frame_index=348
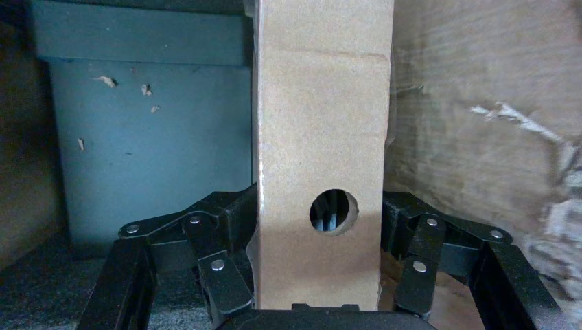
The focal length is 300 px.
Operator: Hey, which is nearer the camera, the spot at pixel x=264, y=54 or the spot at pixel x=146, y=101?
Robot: The closer one is the spot at pixel x=264, y=54.
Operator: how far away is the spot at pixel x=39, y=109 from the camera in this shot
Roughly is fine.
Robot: About 10 in.
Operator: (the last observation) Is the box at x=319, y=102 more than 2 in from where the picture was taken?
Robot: yep
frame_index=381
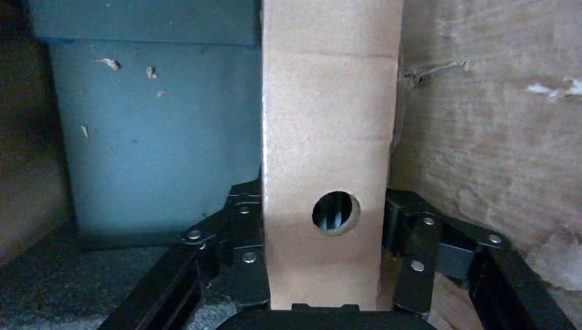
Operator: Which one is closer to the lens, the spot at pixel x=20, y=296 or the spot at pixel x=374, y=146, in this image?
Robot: The spot at pixel x=374, y=146.
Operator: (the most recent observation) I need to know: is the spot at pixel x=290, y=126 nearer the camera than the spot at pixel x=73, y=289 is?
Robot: yep
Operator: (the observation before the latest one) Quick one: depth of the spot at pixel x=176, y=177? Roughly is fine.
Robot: The spot at pixel x=176, y=177 sits about 11 in away.
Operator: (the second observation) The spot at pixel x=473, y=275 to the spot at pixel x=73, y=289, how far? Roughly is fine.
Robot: Straight line: 10 in.
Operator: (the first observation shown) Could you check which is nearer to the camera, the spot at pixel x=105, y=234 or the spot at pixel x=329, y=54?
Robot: The spot at pixel x=329, y=54, I think.
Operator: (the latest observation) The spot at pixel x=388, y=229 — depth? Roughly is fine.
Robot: It's roughly 5 in from the lens.
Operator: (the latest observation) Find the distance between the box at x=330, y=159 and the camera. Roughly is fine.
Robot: It's about 5 in away.
